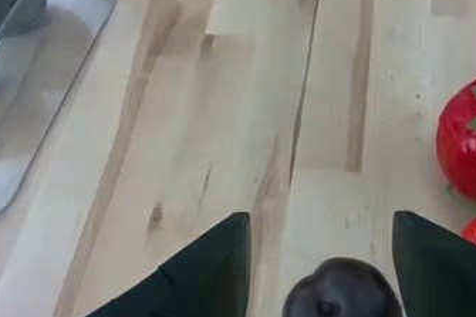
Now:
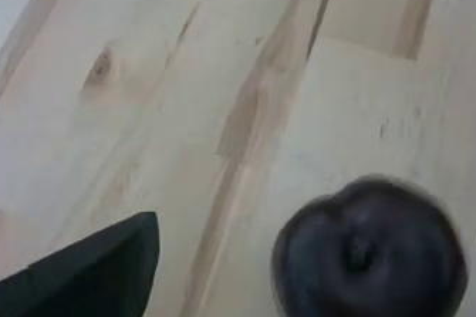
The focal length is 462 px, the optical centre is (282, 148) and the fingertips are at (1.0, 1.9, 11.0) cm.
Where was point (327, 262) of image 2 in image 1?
[312, 316]
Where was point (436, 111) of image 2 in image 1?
[379, 205]
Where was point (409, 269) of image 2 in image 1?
[359, 310]
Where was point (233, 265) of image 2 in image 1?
out of view
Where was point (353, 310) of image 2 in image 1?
out of view
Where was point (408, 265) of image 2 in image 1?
[357, 308]
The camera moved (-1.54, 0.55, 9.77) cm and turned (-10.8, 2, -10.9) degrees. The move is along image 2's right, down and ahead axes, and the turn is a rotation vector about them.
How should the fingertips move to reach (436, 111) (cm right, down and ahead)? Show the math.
In image 1: (379, 205)
Lens distortion: small
Corrected for the turn = (379, 205) rotated by (10.8, -2, 10.9) degrees = (357, 134)
Parallax in x = 357 - 436 = -79 px
Pixels from centre = 357 - 282 = 75 px
Depth = (focal length * move right - pixels from centre * move ahead) / parallax = (462 * (-1.54) - 75 * 9.77) / (-79) = (-711.48 - 732.75) / (-79) = -1444.23 / (-79) = 18.3 cm
Right of the camera = (x - centre x) * depth / focal length = (436 - 282) * 18.3 / 462 = 6.1 cm
Down from the camera = (y - centre y) * depth / focal length = (111 - 148) * 18.3 / 462 = -1.5 cm
From the fingertips = (right, down, depth) - fingertips = (6.1, -1.5, 18.3) - (1.0, 1.9, 11.0) = (5.1, -3.4, 7.3) cm
Between the fingers? no
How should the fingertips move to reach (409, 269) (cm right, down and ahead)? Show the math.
In image 1: (359, 310)
Lens distortion: small
Corrected for the turn = (359, 310) rotated by (10.8, -2, 10.9) degrees = (317, 227)
Parallax in x = 317 - 409 = -92 px
Pixels from centre = 317 - 282 = 35 px
Depth = (focal length * move right - pixels from centre * move ahead) / parallax = (462 * (-1.54) - 35 * 9.77) / (-92) = (-711.48 - 341.95) / (-92) = -1053.43 / (-92) = 11.5 cm
Right of the camera = (x - centre x) * depth / focal length = (409 - 282) * 11.5 / 462 = 3.2 cm
Down from the camera = (y - centre y) * depth / focal length = (269 - 148) * 11.5 / 462 = 3.0 cm
From the fingertips = (right, down, depth) - fingertips = (3.2, 3.0, 11.5) - (1.0, 1.9, 11.0) = (2.2, 1.1, 0.5) cm
Between the fingers? maybe
